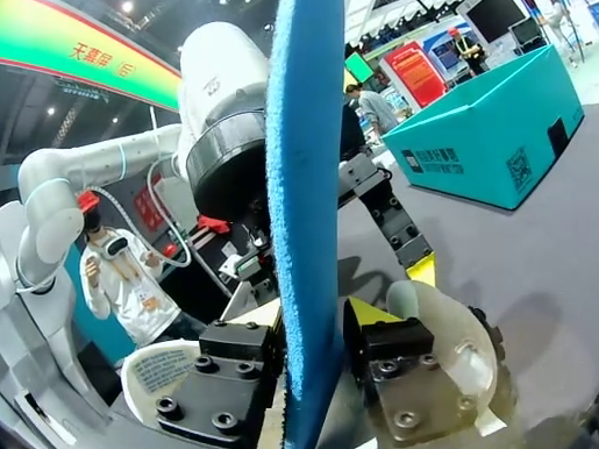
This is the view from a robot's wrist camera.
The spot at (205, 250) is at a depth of 2.06 m.
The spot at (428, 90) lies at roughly 5.70 m from the camera.
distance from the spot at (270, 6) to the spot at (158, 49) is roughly 3.14 m
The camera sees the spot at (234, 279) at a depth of 2.04 m.
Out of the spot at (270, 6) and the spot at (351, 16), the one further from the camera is the spot at (351, 16).
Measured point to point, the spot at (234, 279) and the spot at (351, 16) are 8.27 m apart.
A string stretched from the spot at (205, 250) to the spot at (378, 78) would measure 7.39 m.
